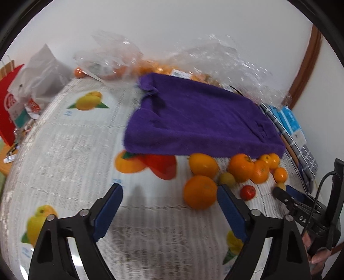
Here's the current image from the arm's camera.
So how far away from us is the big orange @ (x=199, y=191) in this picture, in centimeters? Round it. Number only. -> 13
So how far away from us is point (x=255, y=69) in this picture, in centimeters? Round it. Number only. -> 37
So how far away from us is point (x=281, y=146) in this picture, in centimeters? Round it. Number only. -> 23
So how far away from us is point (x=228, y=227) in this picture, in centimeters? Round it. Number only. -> 13
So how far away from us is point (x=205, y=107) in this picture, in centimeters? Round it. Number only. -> 29
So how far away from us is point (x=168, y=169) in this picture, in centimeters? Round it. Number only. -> 17
